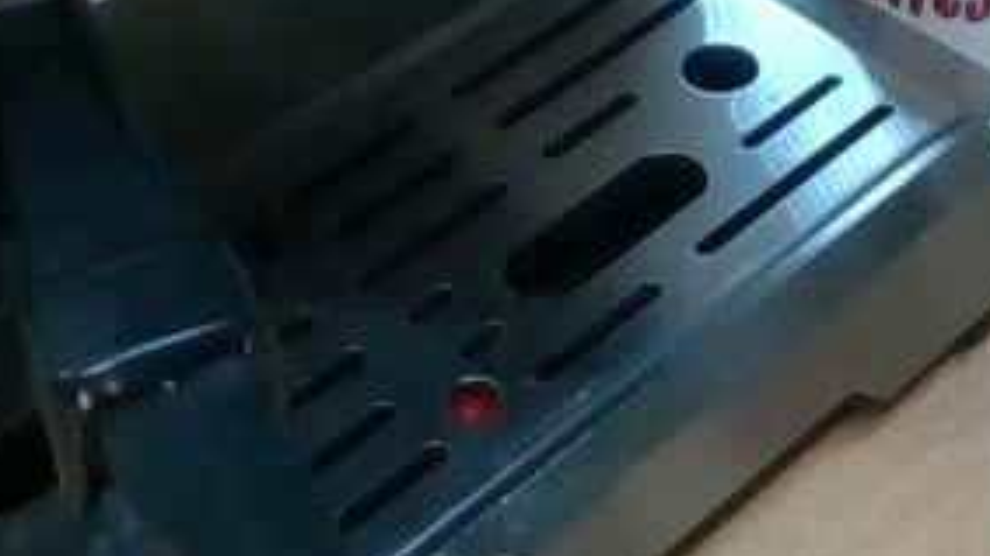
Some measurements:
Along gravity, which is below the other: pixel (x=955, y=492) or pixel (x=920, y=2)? It's pixel (x=955, y=492).
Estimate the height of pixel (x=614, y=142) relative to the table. It's 53 mm up.
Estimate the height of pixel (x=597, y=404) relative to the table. Its height is 54 mm.
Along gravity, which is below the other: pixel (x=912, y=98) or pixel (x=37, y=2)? Pixel (x=912, y=98) is lower.
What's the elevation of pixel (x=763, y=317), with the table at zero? Its height is 51 mm.
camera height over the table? The camera is at 373 mm.
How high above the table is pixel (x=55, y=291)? Its height is 197 mm.
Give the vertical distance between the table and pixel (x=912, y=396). Its height is 0 mm.
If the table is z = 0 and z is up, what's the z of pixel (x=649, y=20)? It's 53 mm up.
